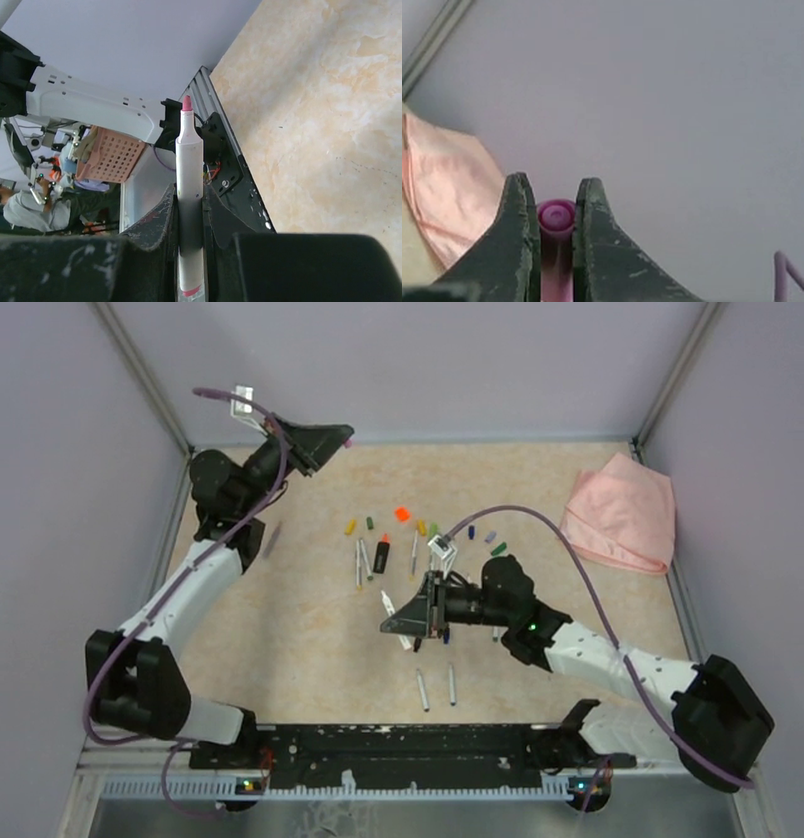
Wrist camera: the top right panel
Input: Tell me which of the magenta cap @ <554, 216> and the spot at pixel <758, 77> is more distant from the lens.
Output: The spot at pixel <758, 77>.
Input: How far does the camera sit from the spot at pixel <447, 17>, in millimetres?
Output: 898 millimetres.
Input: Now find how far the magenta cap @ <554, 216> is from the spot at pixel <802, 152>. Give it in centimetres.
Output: 74.3 centimetres.
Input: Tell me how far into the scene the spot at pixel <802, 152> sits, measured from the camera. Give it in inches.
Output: 31.5 inches.
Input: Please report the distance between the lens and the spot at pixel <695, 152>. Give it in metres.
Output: 0.845 metres.
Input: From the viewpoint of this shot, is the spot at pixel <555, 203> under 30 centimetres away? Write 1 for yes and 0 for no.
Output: 1
